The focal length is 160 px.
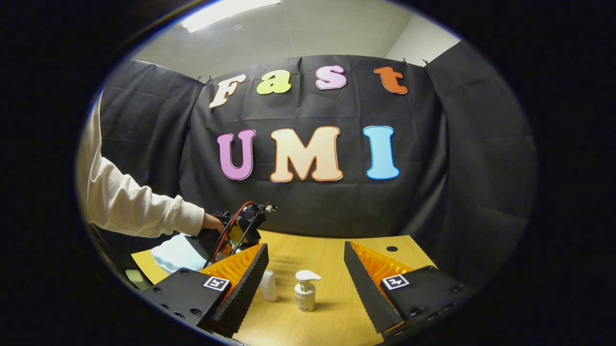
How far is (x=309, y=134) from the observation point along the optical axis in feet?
2.551

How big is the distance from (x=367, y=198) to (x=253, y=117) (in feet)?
2.730

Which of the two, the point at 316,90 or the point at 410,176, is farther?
the point at 316,90

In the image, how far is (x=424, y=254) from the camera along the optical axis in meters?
0.447

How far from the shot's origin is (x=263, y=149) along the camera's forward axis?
2.658 feet

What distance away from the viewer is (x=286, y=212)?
80.0 centimetres

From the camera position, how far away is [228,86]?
87.5 centimetres

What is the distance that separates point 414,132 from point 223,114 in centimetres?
120.8

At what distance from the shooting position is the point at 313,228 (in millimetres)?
782

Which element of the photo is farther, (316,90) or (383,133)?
(316,90)

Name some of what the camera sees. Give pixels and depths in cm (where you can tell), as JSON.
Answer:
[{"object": "suitcase", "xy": [175, 254]}, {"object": "white pump bottle", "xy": [305, 290], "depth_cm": 23.7}, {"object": "white tube", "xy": [270, 285], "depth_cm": 26.3}]

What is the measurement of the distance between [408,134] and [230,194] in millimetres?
1103

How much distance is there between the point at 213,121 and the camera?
0.868 m

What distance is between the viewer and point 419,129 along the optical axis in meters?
0.644

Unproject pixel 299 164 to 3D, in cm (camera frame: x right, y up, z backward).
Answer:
(-4.5, 8.0, -77.7)

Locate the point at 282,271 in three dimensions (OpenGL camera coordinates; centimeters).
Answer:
(-9.6, -40.4, -47.2)

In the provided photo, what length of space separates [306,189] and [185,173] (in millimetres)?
951

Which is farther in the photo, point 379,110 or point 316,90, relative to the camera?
point 316,90
